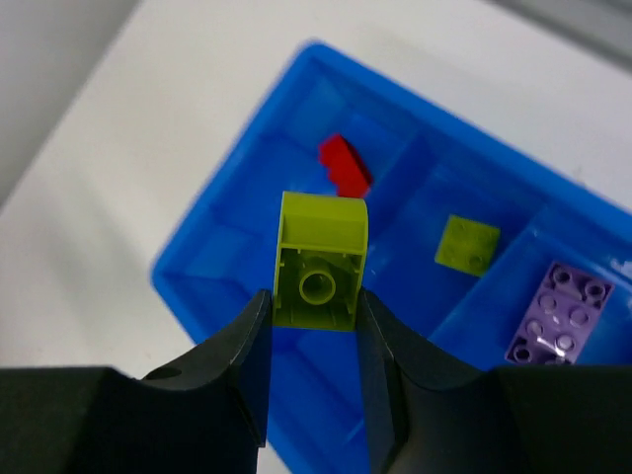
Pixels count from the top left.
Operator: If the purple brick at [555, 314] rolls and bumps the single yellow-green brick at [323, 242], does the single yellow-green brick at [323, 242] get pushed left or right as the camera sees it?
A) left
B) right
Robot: A
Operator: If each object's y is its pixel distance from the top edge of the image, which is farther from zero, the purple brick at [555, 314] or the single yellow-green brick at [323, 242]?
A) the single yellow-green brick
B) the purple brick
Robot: B
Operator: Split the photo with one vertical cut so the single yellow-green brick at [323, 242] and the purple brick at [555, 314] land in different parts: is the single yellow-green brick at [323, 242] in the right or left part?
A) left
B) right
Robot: A
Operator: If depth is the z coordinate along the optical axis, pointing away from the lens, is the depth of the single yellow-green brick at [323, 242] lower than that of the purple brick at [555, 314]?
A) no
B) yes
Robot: B
